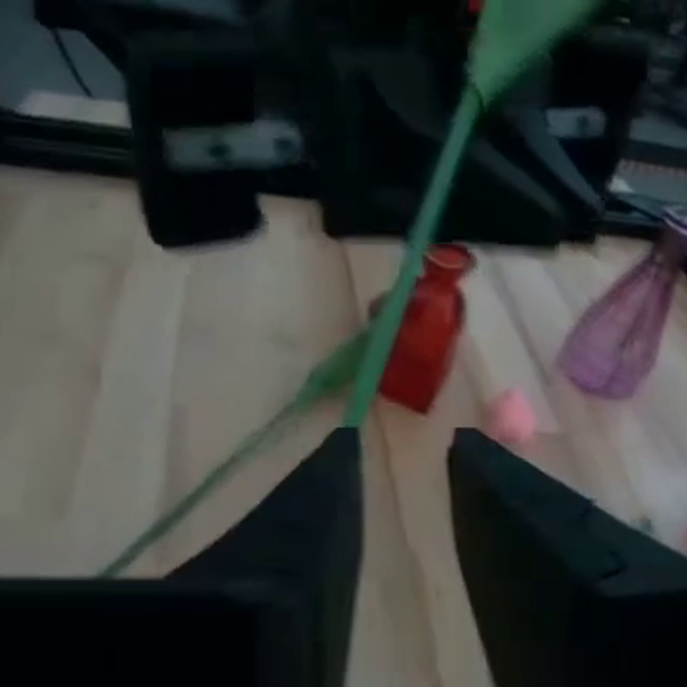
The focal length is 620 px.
With a left-right mirroring error, which side of the gripper would the red vase seen at x=432, y=323 show up on in the camera image, left or right? left
If the image's left-right axis were reversed, which side of the purple vase seen at x=609, y=350 would the red vase seen at x=432, y=323 be on: left or right? right
